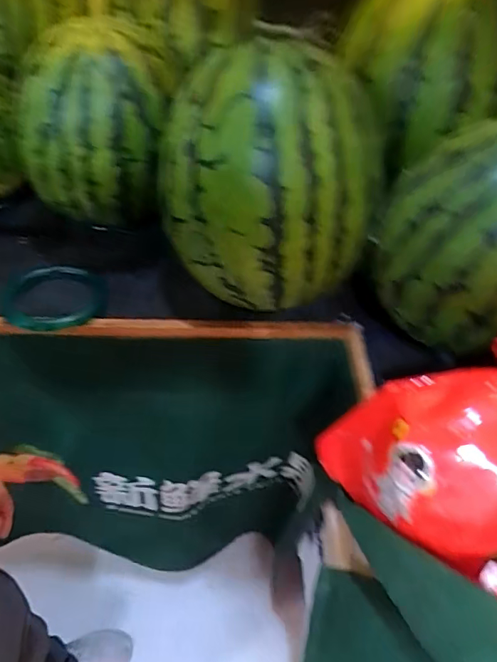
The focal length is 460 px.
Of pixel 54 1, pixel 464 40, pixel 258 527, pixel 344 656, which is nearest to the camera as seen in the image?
pixel 344 656

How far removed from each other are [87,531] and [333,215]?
1234 mm

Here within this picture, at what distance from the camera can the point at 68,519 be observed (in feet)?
4.35

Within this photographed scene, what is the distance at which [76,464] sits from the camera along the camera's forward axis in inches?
36.19

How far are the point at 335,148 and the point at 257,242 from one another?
0.402 feet

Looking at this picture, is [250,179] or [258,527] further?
[258,527]

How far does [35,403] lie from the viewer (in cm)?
78.6

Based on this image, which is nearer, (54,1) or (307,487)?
(54,1)

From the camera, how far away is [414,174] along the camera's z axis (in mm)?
506

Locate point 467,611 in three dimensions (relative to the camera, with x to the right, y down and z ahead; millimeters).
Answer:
(147, 189, 312)

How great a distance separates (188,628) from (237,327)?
1025 mm

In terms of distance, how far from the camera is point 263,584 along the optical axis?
129.3 centimetres

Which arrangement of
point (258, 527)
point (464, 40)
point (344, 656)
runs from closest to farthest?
point (344, 656)
point (464, 40)
point (258, 527)

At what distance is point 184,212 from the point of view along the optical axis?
531mm

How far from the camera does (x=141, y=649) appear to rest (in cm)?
124.0

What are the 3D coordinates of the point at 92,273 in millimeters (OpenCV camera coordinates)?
(-235, -86, 698)

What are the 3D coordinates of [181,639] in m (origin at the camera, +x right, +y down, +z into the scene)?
(-0.180, 0.835, 1.258)

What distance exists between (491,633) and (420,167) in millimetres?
421

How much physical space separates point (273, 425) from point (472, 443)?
1.651 ft

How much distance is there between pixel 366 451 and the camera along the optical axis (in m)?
0.48

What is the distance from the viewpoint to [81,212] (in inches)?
26.67

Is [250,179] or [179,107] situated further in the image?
[179,107]

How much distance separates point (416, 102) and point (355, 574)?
0.56 metres
